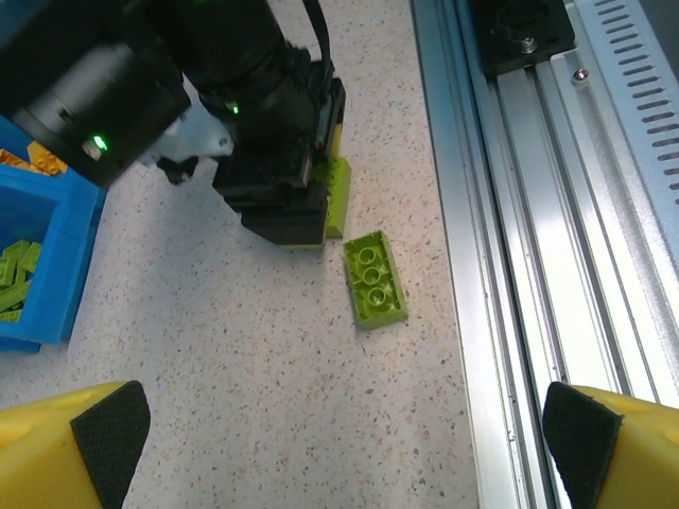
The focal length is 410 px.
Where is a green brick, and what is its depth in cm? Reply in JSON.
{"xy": [371, 267], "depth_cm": 29.3}
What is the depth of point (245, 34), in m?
0.19
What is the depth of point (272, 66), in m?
0.21
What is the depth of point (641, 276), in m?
0.25
